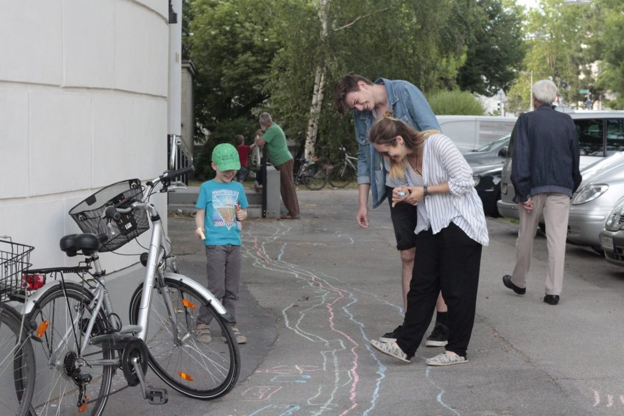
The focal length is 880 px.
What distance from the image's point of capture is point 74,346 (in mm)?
4547

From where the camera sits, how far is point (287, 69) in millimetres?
28938

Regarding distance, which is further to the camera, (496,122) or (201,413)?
(496,122)

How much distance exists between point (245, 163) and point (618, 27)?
29216mm

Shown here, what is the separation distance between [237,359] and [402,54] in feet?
81.3

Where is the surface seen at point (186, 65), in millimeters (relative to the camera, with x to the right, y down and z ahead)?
(-4372, -4978, 30703)

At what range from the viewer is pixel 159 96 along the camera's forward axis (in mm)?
6969

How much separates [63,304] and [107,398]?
1.78ft

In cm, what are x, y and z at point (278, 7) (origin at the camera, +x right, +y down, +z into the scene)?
(-107, -635, 2778)

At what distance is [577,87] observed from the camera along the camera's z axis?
7619 cm

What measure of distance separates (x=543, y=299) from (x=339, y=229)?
6144 millimetres

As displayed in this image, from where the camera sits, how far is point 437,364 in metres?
5.74

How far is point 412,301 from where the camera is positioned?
5.80 meters

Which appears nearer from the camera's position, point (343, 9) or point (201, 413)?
point (201, 413)

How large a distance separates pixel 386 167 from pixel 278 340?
1.58 m

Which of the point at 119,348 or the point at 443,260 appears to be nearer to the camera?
the point at 119,348

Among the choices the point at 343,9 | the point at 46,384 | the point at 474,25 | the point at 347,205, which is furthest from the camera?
the point at 474,25

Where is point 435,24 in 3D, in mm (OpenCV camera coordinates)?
(4087, -6094, 29125)

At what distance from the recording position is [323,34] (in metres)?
27.5

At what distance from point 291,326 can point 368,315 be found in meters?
0.73

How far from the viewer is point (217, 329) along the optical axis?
4918 mm

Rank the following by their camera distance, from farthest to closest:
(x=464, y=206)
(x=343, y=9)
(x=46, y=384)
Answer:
(x=343, y=9)
(x=464, y=206)
(x=46, y=384)

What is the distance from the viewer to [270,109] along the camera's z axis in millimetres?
32094
